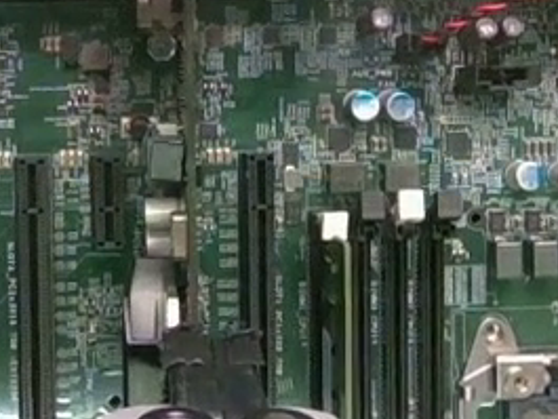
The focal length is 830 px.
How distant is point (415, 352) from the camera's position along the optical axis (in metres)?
0.25

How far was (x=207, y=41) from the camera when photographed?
22.7cm

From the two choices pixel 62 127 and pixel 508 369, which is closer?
pixel 62 127

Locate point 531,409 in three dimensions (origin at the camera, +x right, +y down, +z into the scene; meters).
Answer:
(0.070, 0.055, 0.253)

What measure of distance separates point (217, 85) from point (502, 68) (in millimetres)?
78

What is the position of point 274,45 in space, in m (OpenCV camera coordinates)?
(-0.001, -0.046, 0.231)

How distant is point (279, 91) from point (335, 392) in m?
0.09

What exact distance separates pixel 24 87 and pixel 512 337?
0.15 m

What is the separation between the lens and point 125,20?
22.3 centimetres

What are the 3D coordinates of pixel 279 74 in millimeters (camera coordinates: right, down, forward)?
(0, -38, 232)

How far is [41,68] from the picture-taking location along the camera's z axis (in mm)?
221

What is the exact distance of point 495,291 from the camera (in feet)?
0.82

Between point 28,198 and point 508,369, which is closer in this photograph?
point 28,198

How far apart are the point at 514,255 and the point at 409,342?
0.124ft

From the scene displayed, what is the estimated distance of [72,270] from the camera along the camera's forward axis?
22.8 centimetres

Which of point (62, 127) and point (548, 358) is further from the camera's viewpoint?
point (548, 358)

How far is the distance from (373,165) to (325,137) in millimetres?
16

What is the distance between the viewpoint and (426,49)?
221 millimetres

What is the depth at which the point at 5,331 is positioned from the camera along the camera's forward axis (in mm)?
227

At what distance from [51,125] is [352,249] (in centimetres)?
8.9

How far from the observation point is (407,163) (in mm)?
239
